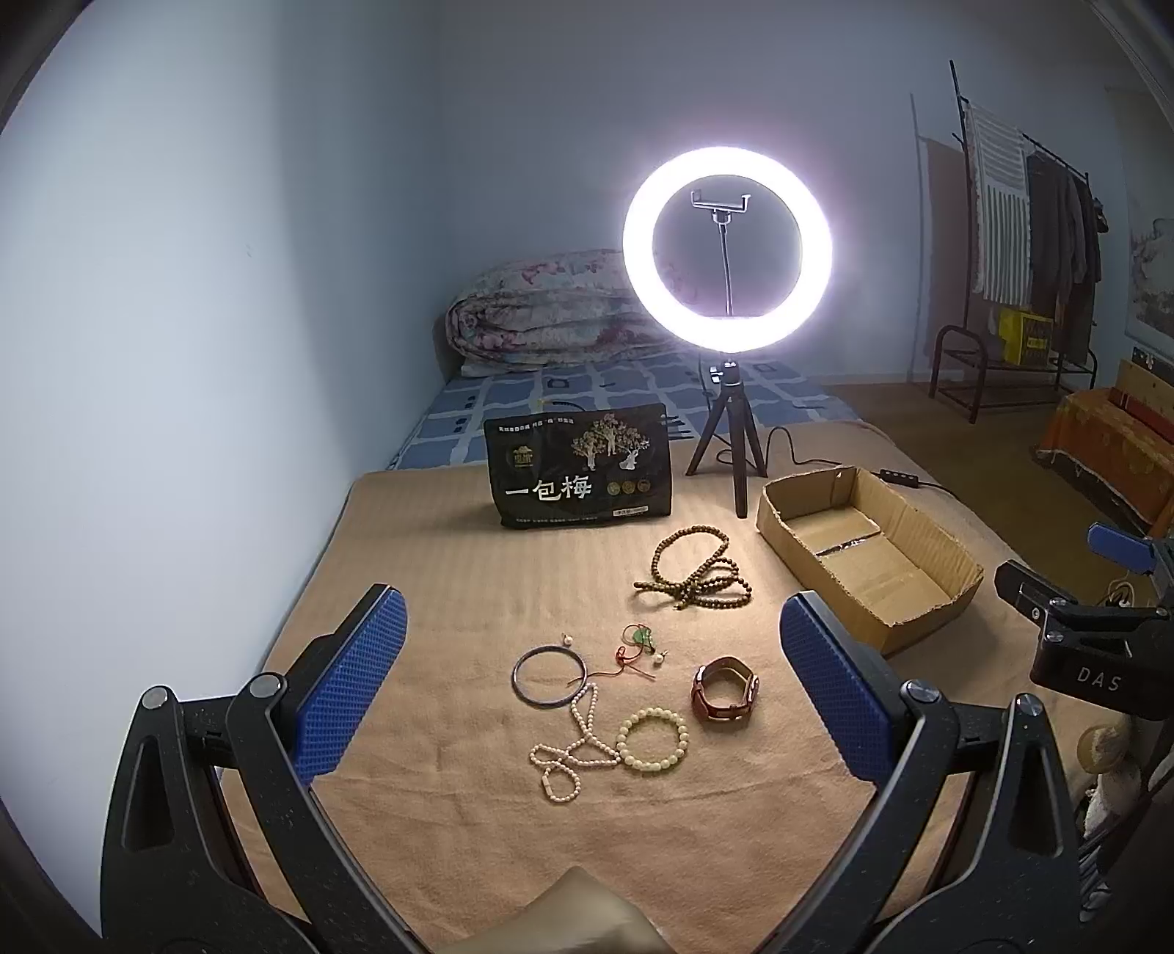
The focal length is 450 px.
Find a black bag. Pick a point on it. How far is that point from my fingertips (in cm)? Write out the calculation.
Where the fingertips would meet: at (587, 580), depth ≈ 13.1 cm
Black bag: at (556, 465), depth ≈ 58.3 cm
Forward = object depth - fingertip depth = 58.3 - 13.1 = 45.2 cm
Right of the fingertips ≈ -4.0 cm
Down from the fingertips ≈ -3.1 cm
Total distance = sqrt(forward^2 + right^2 + down^2) = sqrt(45.2^2 + (-4.0)^2 + (-3.1)^2) = 45.5 cm
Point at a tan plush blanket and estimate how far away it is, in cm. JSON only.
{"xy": [434, 796], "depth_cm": 27.4}
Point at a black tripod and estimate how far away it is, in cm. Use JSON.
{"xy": [731, 402], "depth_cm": 58.0}
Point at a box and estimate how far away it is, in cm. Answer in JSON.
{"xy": [894, 577], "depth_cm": 42.4}
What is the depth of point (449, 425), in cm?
100.5
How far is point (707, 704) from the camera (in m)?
0.325
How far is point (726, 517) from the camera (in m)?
0.586
